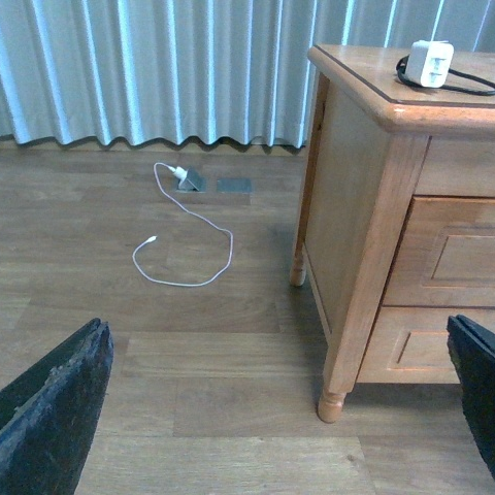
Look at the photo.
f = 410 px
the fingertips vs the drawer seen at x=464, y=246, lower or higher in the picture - lower
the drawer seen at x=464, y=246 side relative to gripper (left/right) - right
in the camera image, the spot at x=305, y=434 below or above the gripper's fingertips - below
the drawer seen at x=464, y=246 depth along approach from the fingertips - 32.8cm
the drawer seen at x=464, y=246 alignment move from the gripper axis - right by 25.4cm and down by 16.0cm
